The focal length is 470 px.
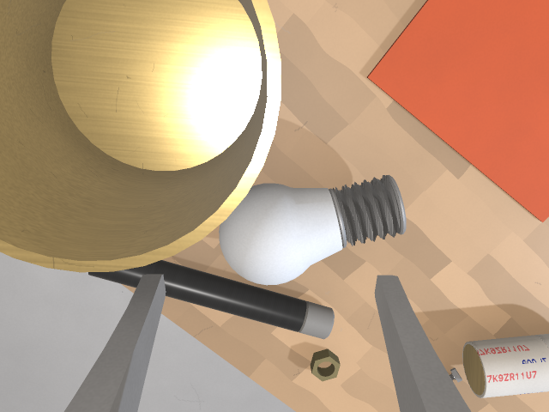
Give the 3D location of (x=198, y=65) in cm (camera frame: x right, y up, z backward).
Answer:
(-3.0, 5.6, -18.9)

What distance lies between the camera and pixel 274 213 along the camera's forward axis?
175 millimetres

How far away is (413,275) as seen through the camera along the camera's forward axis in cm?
22.5

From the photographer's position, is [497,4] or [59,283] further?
[59,283]

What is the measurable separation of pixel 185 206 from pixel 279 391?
143 mm

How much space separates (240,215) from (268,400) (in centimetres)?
11.9

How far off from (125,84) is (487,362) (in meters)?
0.201

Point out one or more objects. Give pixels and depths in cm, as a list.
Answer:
- bulb [305,226]: 17.7 cm
- marker [232,297]: 20.9 cm
- battery [507,366]: 21.5 cm
- nut [326,371]: 23.6 cm
- tile [480,87]: 19.8 cm
- mug [129,124]: 19.5 cm

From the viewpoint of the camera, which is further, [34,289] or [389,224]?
[34,289]

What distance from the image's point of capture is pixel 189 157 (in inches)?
7.86

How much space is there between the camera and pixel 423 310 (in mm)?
231

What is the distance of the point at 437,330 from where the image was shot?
23.5 cm

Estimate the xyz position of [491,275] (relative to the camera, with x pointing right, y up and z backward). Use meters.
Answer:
(0.105, -0.033, -0.227)

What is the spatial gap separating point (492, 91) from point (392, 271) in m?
0.091

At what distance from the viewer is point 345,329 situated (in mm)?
233

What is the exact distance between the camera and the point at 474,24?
0.190 meters

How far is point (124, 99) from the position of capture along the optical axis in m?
0.191

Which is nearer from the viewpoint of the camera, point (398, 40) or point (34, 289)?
point (398, 40)
